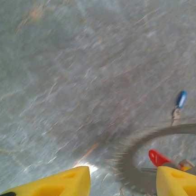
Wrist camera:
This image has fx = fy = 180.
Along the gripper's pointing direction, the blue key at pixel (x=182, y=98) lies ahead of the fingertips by 29.2 cm.
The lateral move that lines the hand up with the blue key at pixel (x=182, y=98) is 12.9 cm to the right.
